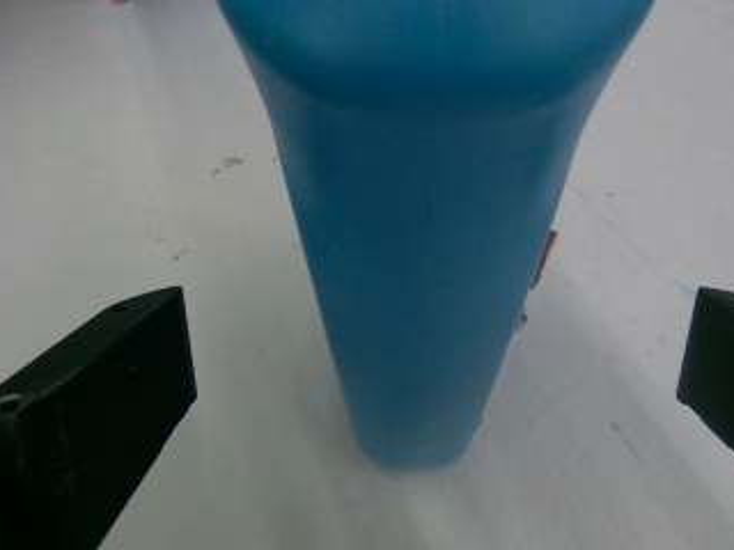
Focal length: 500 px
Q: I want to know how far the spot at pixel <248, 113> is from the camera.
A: 27.7 centimetres
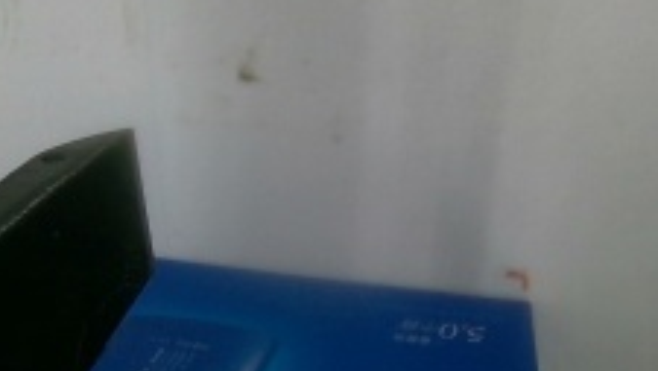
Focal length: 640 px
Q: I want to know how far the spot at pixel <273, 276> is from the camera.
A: 27.8 centimetres
